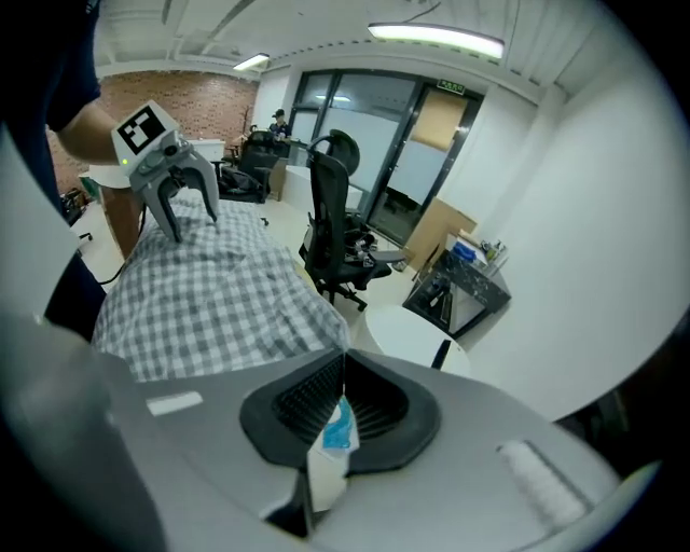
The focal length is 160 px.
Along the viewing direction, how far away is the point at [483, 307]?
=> 0.86 meters
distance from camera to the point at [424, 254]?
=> 2.12 meters
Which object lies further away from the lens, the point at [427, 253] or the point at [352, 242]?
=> the point at [427, 253]
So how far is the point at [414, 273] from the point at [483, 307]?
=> 1.32 meters
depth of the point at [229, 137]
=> 2.75 meters
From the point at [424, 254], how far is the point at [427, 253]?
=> 0.05 meters
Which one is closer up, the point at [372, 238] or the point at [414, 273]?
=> the point at [372, 238]
